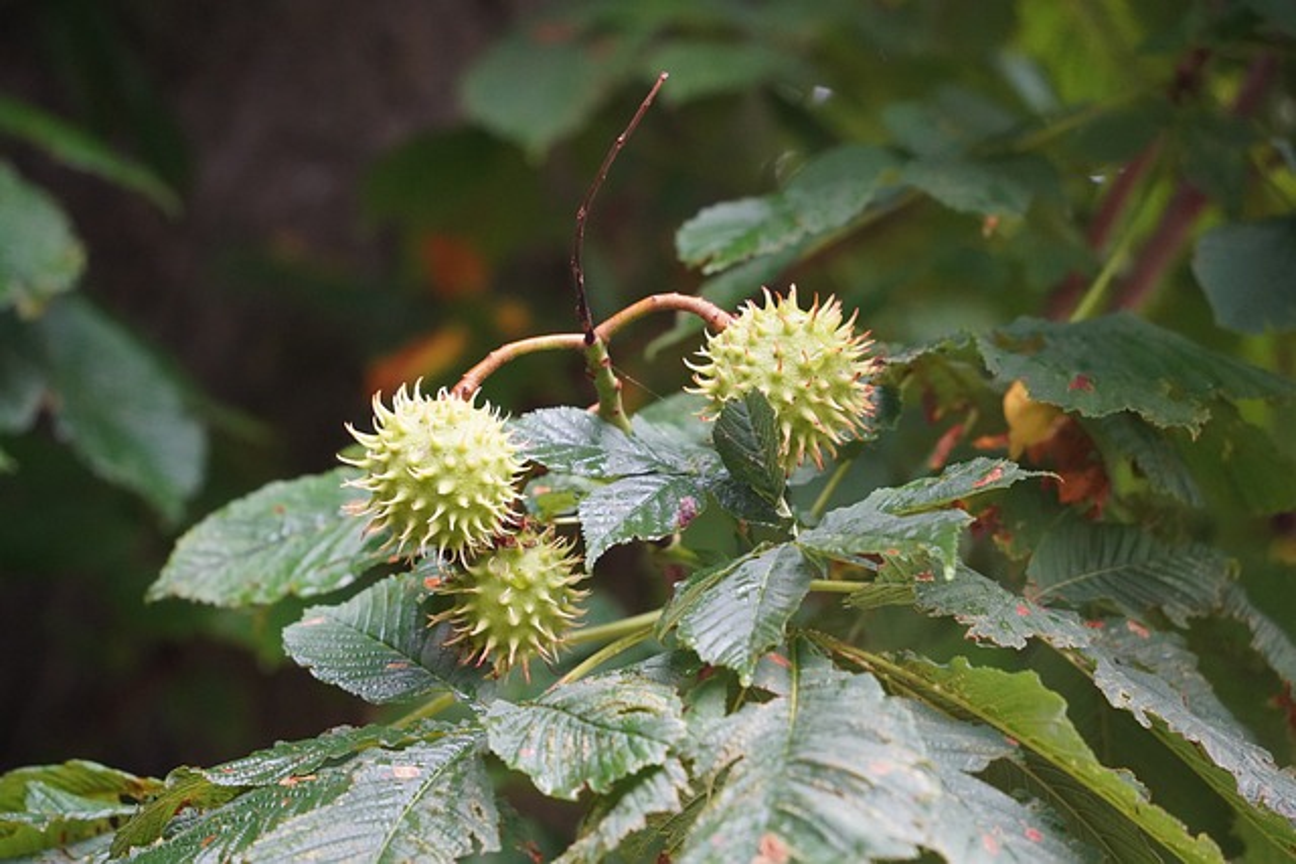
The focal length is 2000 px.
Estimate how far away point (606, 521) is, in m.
0.581
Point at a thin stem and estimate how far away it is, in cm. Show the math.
Pixel: (590, 205)
Endpoints: (586, 342), (661, 73)
Span in pixels = sqrt((661 - 586)**2 + (342 - 73)**2) = 279 px
True span ~ 8.4 cm
Depth = focal length * true span / span in pixels = 2000 * 8.4 / 279 = 60.2 cm
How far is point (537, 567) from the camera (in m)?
0.613
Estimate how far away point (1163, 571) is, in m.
0.657
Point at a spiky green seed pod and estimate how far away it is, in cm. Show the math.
Pixel: (794, 373)
Endpoints: (719, 332), (869, 415)
Span in pixels = sqrt((869 - 719)**2 + (415 - 332)**2) = 171 px
True span ~ 5.3 cm
Depth = focal length * true span / span in pixels = 2000 * 5.3 / 171 = 62.0 cm
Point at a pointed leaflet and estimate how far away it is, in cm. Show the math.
Pixel: (1122, 371)
Endpoints: (977, 342), (1292, 395)
Span in pixels = sqrt((1292 - 977)**2 + (395 - 342)**2) = 319 px
True span ~ 10.9 cm
Depth = focal length * true span / span in pixels = 2000 * 10.9 / 319 = 68.3 cm
